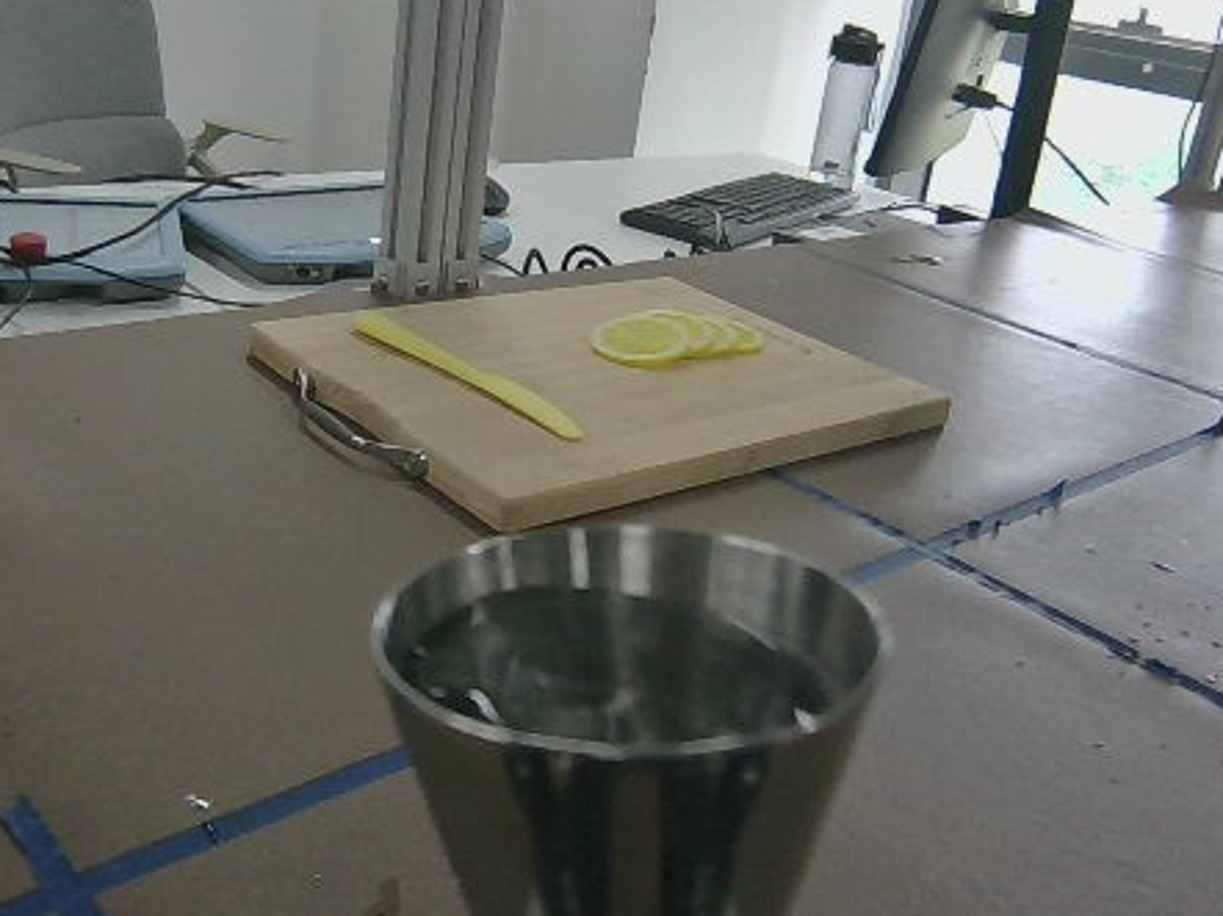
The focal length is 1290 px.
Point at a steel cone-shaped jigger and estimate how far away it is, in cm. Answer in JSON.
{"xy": [648, 842], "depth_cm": 17.5}
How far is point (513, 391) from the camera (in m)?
0.655
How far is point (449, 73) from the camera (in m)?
0.781
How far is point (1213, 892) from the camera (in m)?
0.396
